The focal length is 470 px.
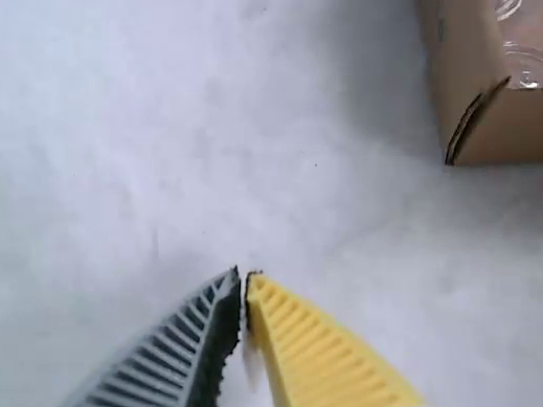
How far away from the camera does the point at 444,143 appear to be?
0.566ft

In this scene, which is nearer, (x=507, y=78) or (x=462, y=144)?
(x=507, y=78)

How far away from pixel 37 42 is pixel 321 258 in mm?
152

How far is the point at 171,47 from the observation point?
19.7cm

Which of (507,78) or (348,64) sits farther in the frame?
(348,64)

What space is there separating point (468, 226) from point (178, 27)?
141mm

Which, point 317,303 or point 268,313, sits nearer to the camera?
point 268,313

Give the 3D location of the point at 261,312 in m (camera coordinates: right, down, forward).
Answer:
(-0.002, 0.026, 0.113)

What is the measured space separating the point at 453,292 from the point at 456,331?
0.040ft

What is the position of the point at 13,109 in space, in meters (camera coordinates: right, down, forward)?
(-0.104, -0.038, 0.191)

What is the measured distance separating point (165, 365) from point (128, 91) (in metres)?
0.129

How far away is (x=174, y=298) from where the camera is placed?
16.1cm

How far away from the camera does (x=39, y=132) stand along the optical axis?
0.611ft

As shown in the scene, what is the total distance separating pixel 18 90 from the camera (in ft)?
0.635

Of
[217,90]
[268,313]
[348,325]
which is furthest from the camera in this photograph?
[217,90]

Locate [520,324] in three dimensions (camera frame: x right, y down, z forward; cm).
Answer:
(7.9, 3.9, 15.2)

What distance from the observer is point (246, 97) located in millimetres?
187

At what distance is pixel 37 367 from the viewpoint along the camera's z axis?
0.512ft

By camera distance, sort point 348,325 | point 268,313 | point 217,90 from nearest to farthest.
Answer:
point 268,313 → point 348,325 → point 217,90

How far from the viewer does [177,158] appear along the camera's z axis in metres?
0.179

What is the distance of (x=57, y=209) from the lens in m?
0.175

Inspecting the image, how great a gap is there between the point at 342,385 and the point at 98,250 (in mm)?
111
